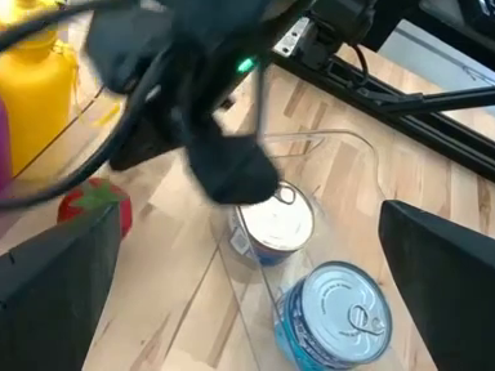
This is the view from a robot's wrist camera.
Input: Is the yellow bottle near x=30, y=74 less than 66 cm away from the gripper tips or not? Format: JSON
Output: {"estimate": true}
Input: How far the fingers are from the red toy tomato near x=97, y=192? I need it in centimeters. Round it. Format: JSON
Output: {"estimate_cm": 30}
